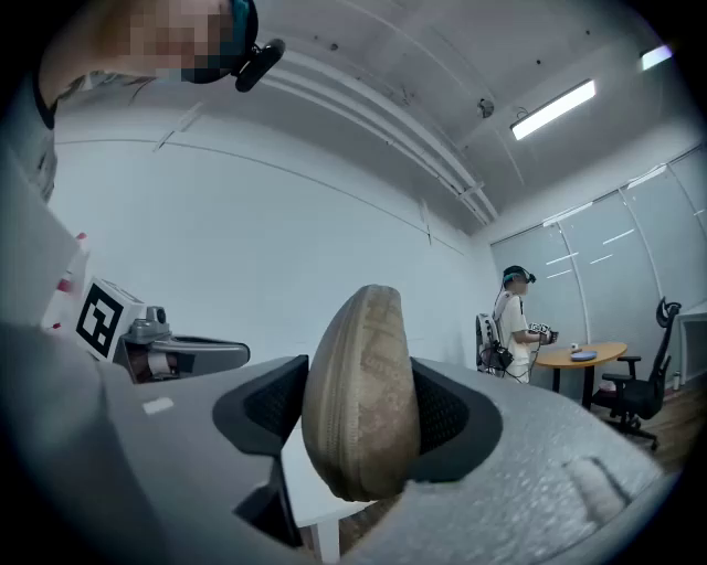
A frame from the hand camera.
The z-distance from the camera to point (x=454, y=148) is 4.8 feet.
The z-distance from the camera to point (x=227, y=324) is 2.1 feet.
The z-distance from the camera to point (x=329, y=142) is 4.2 feet.
